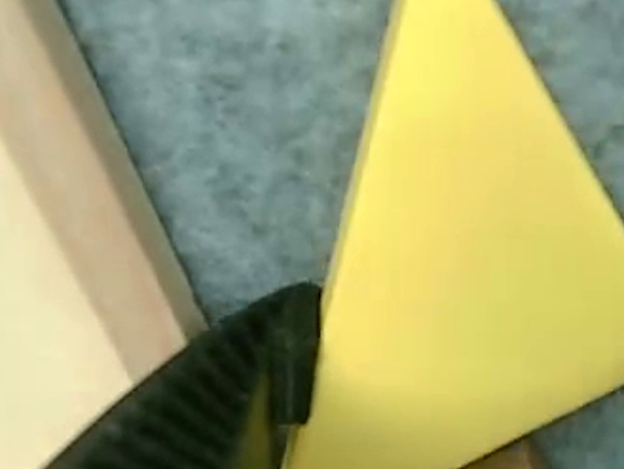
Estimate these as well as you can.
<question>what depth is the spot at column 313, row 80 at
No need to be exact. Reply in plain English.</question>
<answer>0.10 meters, roughly.</answer>
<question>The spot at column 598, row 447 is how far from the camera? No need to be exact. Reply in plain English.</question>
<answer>It's 0.13 meters away.</answer>
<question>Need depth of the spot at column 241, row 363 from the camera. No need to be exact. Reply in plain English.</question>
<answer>It's 0.11 meters away.</answer>
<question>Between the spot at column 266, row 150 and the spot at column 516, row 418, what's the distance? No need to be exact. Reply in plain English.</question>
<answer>Approximately 0.05 meters.</answer>
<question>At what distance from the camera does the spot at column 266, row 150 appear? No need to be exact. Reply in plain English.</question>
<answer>Depth: 0.11 meters.</answer>
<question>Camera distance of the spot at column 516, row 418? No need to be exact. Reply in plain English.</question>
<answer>The depth is 0.11 meters.</answer>
